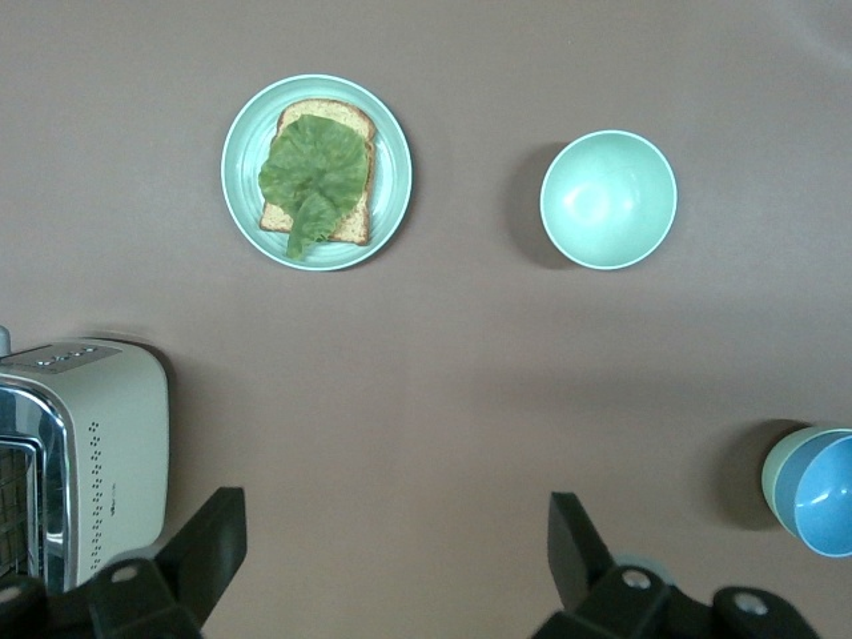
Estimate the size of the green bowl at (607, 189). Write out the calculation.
Real size ≈ 13.6 cm
Opposite edges: (609, 131), (609, 269)
Size in the image = 269 − 131 = 138 px
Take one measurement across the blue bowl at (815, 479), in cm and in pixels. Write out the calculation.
Real size ≈ 11.4 cm
Opposite edges: (813, 439), (813, 549)
Size in the image = 549 − 439 = 110 px
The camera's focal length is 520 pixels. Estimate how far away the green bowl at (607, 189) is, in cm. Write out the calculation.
Depth = focal length × real size ÷ size in the image = 520 × 13.6 ÷ 138 = 51.2 cm
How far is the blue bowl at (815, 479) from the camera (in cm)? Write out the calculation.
Depth = focal length × real size ÷ size in the image = 520 × 11.4 ÷ 110 = 53.9 cm
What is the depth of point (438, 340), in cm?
58.2
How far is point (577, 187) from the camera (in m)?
0.547
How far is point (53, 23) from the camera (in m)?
0.540
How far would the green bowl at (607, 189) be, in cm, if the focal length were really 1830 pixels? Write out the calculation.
Depth = focal length × real size ÷ size in the image = 1830 × 13.6 ÷ 138 = 180.3 cm
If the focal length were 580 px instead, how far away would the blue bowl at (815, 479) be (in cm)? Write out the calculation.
Depth = focal length × real size ÷ size in the image = 580 × 11.4 ÷ 110 = 60.1 cm
